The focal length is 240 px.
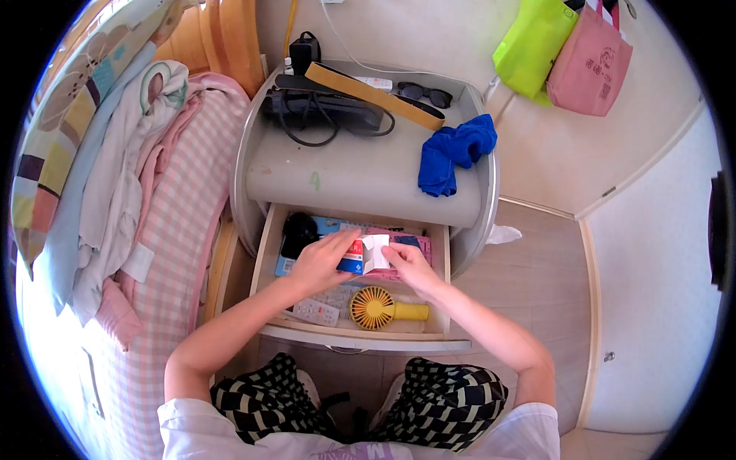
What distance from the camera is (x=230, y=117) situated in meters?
0.41

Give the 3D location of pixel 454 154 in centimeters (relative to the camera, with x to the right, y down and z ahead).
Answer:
(16.2, -14.6, 41.5)

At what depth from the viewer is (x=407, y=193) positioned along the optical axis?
42.1 centimetres

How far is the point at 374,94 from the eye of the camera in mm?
375

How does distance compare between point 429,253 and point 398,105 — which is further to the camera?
point 429,253

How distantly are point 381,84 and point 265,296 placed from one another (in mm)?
532

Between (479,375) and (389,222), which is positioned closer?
(479,375)

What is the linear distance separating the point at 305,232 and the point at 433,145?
368 mm

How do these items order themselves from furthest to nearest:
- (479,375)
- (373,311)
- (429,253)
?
1. (429,253)
2. (373,311)
3. (479,375)

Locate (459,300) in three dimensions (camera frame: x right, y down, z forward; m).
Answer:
(0.142, 0.109, 0.343)

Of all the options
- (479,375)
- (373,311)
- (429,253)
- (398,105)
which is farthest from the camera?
(429,253)

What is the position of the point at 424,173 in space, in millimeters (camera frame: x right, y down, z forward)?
(98, -102, 406)

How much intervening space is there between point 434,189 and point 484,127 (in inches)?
7.04

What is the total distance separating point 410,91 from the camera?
1.724 ft

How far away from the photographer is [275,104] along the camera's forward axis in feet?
1.16

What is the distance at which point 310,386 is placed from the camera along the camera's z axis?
1.935 ft

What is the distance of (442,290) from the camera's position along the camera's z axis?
0.35 m

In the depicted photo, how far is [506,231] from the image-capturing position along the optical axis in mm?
763

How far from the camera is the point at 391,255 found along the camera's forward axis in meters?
0.40

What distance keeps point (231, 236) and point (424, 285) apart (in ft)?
1.38

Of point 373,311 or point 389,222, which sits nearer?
point 373,311

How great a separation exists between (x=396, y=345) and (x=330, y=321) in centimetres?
19.5

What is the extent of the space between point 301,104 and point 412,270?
1.173ft
